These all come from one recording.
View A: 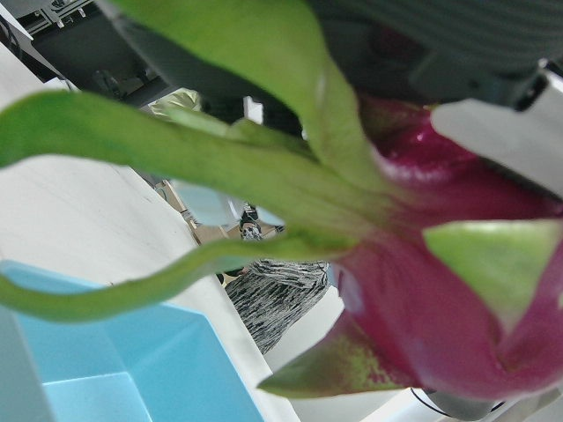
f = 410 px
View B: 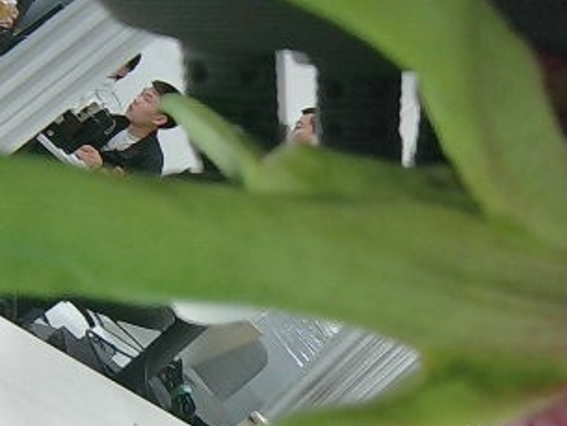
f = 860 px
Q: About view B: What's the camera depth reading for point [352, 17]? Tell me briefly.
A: I'd estimate 8.3 cm.
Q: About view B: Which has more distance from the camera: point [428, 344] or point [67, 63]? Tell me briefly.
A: I'd go with point [67, 63].
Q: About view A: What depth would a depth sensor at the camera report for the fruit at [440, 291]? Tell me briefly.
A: Around 10.1 cm.
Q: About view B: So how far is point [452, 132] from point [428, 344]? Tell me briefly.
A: Estimated: 2.7 cm.
